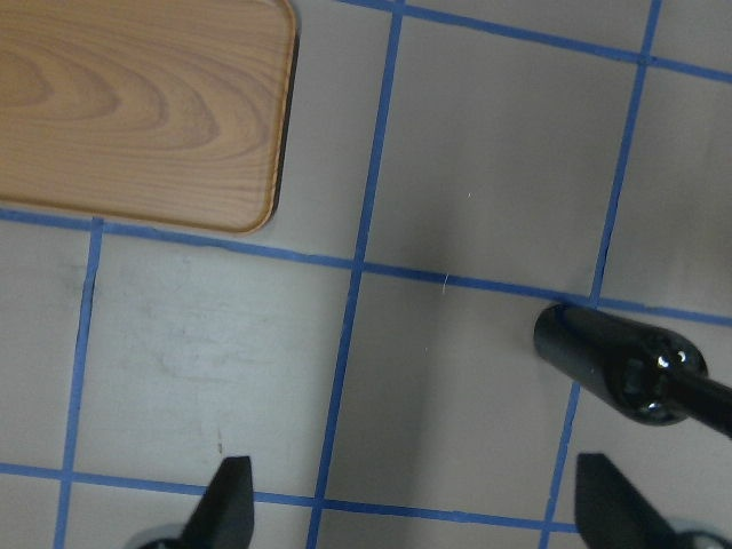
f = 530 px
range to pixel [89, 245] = 48.4cm.
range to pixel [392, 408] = 52.5cm.
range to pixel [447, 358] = 52.5cm.
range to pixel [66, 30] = 46.2cm.
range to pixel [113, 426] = 50.2cm.
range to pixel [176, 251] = 49.2cm.
